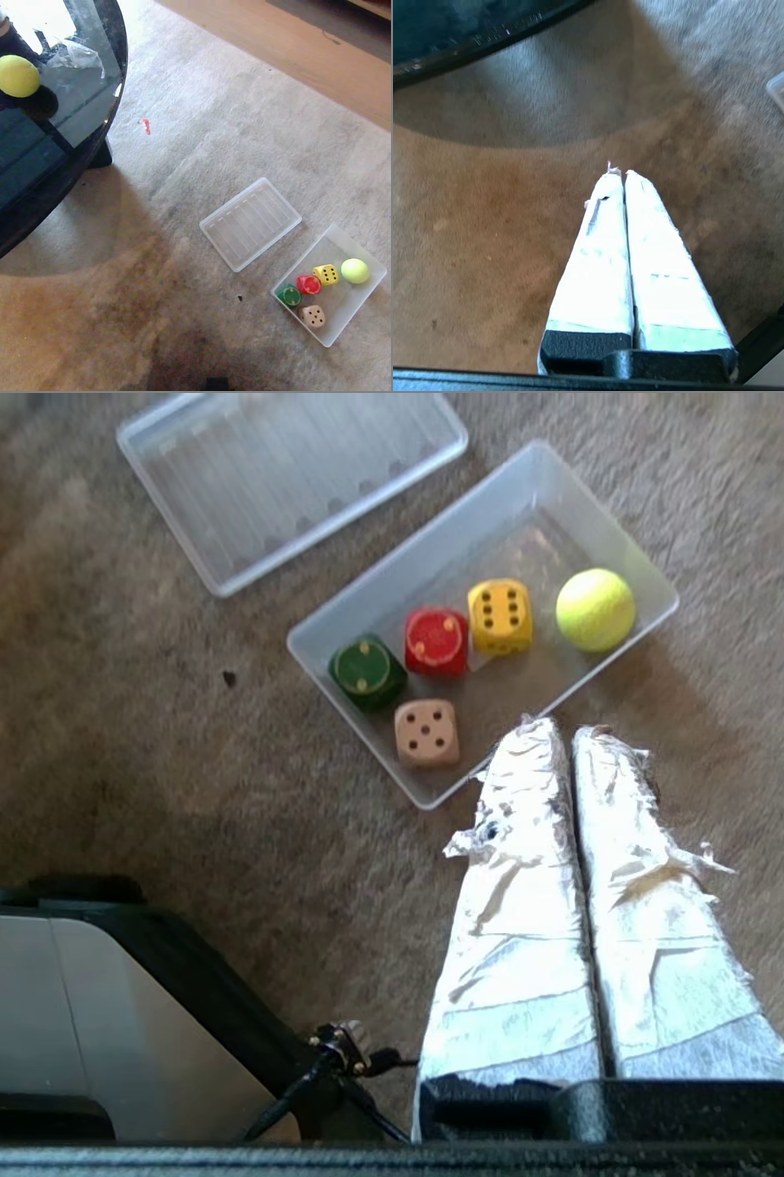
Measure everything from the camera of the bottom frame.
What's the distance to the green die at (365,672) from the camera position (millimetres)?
Depth: 587 mm.

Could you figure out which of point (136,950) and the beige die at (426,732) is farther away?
The beige die at (426,732).

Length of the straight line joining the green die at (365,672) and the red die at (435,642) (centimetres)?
I get 6.3 cm.

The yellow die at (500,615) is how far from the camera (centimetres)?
About 57.3 cm from the camera.

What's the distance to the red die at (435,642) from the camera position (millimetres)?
Around 581 mm.

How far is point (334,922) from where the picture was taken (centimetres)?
Estimated at 62.8 cm.

